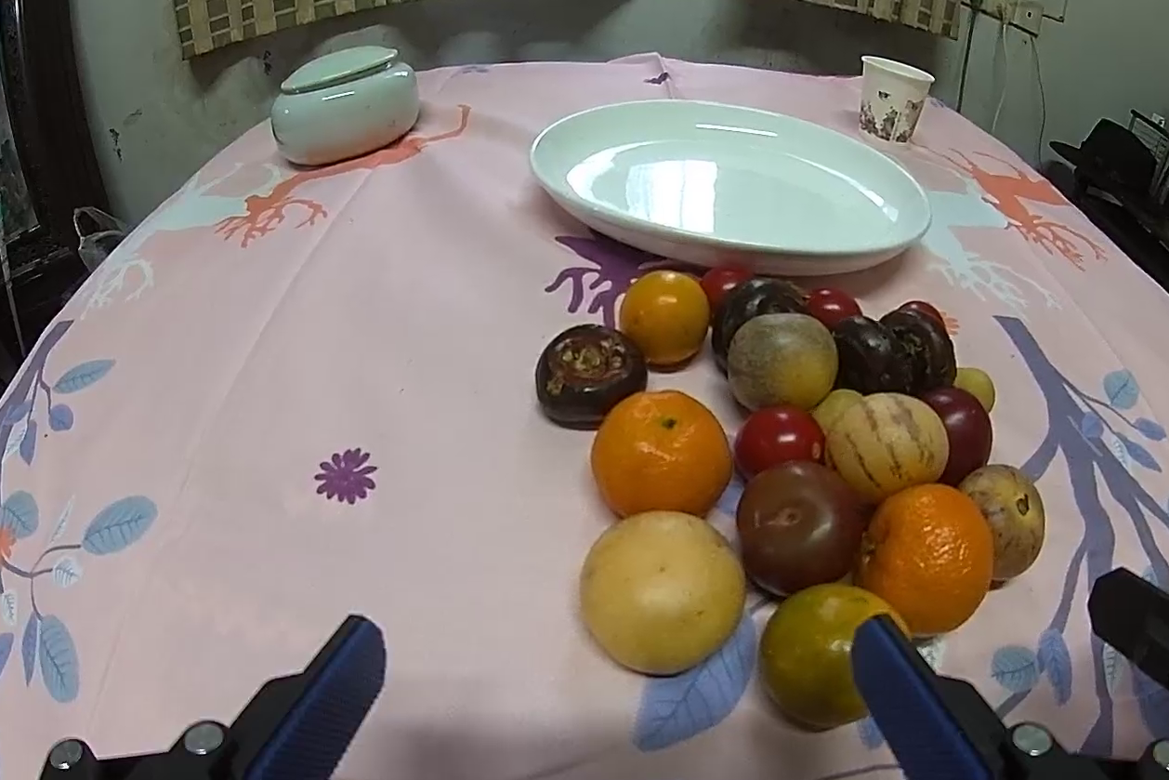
The white jar at (x=349, y=101) or the pale yellow round fruit at (x=660, y=584): which is wider in real life? Answer in JSON.
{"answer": "white jar"}
is the white oval plate at (x=690, y=180) left or right of the white jar at (x=349, y=101) in this picture? Answer in JSON.
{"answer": "right"}
Does moving the pale yellow round fruit at (x=660, y=584) to where the white oval plate at (x=690, y=180) is mean moving it farther from the camera or closer to the camera? Answer in JSON.
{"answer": "farther"}
right or left: where does the pale yellow round fruit at (x=660, y=584) have to go to get to the white jar at (x=349, y=101)? Answer in JSON.
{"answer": "left"}
The pale yellow round fruit at (x=660, y=584) is fixed. To meet it, should the white jar at (x=349, y=101) go farther from the camera or closer to the camera? Reply with one of those two words. Answer in JSON.
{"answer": "closer"}
For the pale yellow round fruit at (x=660, y=584) to reach the white jar at (x=349, y=101), which vertical direction in the image does it need to move? Answer in JSON.
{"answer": "up"}
To place the white oval plate at (x=690, y=180) at the pale yellow round fruit at (x=660, y=584), would a person move it down or up in the picture? Answer in JSON.
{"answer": "down"}
